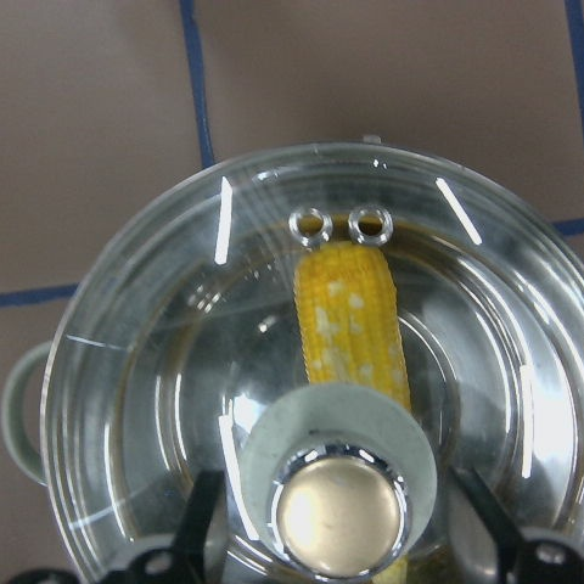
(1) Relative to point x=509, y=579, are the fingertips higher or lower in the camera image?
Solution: Higher.
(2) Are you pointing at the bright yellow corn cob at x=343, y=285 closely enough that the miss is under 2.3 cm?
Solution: No.
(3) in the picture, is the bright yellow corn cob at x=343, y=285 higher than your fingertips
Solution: Yes.
